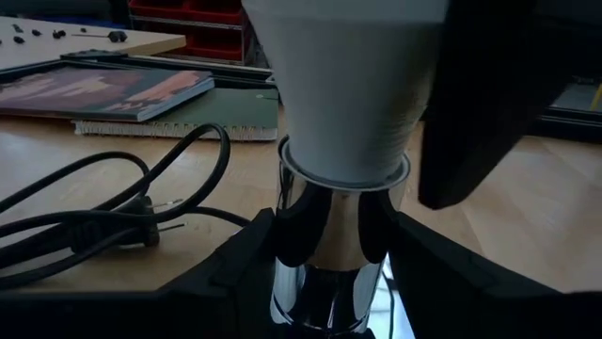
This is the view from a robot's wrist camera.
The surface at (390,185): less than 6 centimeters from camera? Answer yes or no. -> No.
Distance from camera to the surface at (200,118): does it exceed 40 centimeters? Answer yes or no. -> No.
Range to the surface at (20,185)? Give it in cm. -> 19.9 centimeters.
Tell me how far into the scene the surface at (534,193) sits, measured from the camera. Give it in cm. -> 25.3 centimeters.
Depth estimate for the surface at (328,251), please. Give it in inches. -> 3.5 inches.
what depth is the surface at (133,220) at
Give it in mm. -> 144 millimeters.
